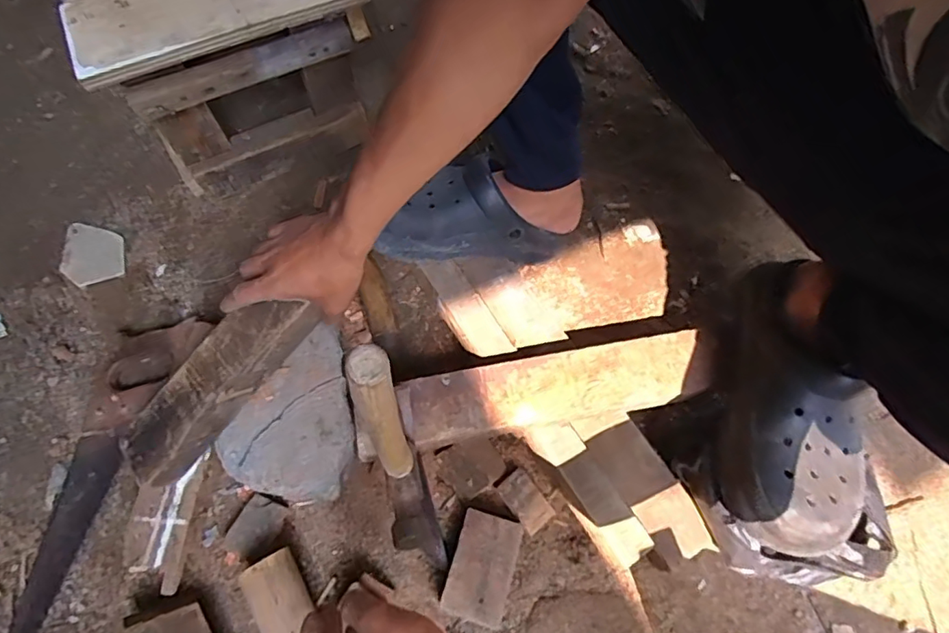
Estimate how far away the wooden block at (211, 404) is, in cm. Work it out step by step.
Opposite edges: (293, 302), (139, 482)
Actual size ≈ 22.4 cm
Apparent size = √((293 − 139)² + (482 − 302)²) = 237 px
Focal length ≈ 550 px
Distance = focal length × actual size ÷ apparent size = 550 × 22.4 ÷ 237 = 52.0 cm
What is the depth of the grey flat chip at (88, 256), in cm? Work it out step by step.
Opposite edges: (59, 265), (126, 265)
Actual size ≈ 8.4 cm
Apparent size = 126 − 59 = 67 px
Distance = focal length × actual size ÷ apparent size = 550 × 8.4 ÷ 67 = 69.0 cm
